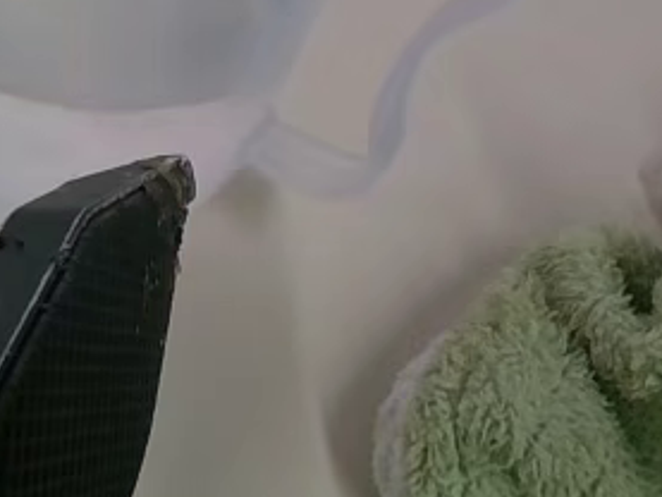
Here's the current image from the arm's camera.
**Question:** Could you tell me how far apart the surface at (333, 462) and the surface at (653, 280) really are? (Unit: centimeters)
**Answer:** It's about 7.6 centimeters.

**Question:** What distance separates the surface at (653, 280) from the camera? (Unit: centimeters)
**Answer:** Depth: 19.0 centimeters.

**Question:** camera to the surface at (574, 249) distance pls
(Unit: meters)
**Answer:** 0.181 meters from the camera.

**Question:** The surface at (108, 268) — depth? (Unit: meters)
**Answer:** Close to 0.078 meters.

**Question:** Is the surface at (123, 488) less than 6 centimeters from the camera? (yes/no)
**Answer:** No.

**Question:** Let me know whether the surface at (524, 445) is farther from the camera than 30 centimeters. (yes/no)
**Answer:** No.

